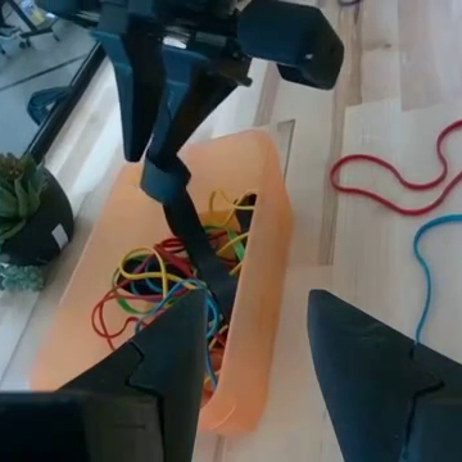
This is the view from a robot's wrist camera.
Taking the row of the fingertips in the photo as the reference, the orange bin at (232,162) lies above it.
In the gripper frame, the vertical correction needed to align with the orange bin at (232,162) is 0.2 cm up.
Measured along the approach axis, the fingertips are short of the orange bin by 20.4 cm.
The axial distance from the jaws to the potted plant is 23.7 cm.
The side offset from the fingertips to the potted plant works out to 19.0 cm to the left.
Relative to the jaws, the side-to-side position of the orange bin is 0.2 cm to the left.
